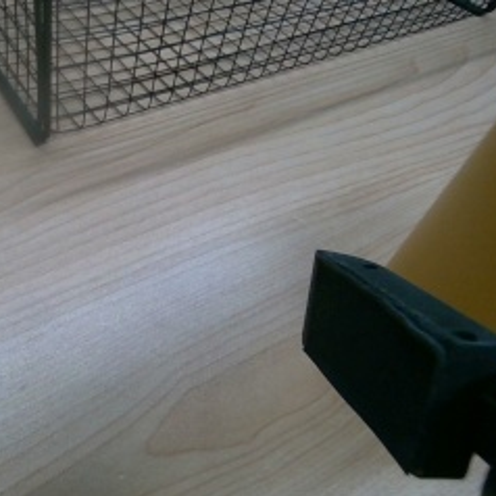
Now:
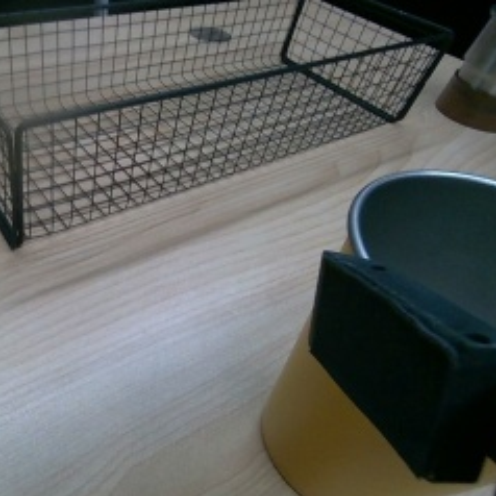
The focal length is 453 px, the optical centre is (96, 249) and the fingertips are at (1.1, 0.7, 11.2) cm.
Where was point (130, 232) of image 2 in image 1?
[174, 129]
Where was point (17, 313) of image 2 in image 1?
[45, 215]
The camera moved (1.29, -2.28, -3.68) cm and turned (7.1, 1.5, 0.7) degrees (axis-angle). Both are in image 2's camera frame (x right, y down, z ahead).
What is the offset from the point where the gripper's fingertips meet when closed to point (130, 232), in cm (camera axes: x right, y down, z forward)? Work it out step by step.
Match in image 1: (174, 129)
Lens distortion: small
Without the rotation = (174, 129) rotated by (-7.1, -1.5, -0.7) degrees = (159, 187)
Disparity in y = 187 − 232 = -45 px
Pixels from centre = 187 − 249 = -62 px
Depth = (focal length × move down − pixels from centre × move ahead) ÷ disparity = (453 × (-2.28) − (-62) × (-3.68)) ÷ (-45) = (-1032.84 − 228.16) ÷ (-45) = -1261 ÷ (-45) = 28.0 cm
Right of the camera = (x − centre x) × depth ÷ focal length = (130 − 96) × 28.0 ÷ 453 = 2.1 cm
Down from the camera = (y − centre y) × depth ÷ focal length = (232 − 249) × 28.0 ÷ 453 = -1.1 cm
From the fingertips = (right, down, depth) − fingertips = (2.1, -1.1, 28.0) − (1.1, 0.7, 11.2) = (1.0, -1.8, 16.8) cm
Between the fingers? no
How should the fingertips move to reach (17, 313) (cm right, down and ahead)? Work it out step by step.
Match in image 1: (45, 215)
Lens distortion: small
Without the rotation = (45, 215) rotated by (-7.1, -1.5, -0.7) degrees = (33, 272)
Disparity in y = 272 − 313 = -41 px
Pixels from centre = 272 − 249 = 23 px
Depth = (focal length × move down − pixels from centre × move ahead) ÷ disparity = (453 × (-2.28) − 23 × (-3.68)) ÷ (-41) = (-1032.84 − (-84.64)) ÷ (-41) = -948.2 ÷ (-41) = 23.1 cm
Right of the camera = (x − centre x) × depth ÷ focal length = (17 − 96) × 23.1 ÷ 453 = -4.0 cm
Down from the camera = (y − centre y) × depth ÷ focal length = (313 − 249) × 23.1 ÷ 453 = 3.3 cm
From the fingertips = (right, down, depth) − fingertips = (-4.0, 3.3, 23.1) − (1.1, 0.7, 11.2) = (-5.1, 2.6, 11.9) cm
Between the fingers? no
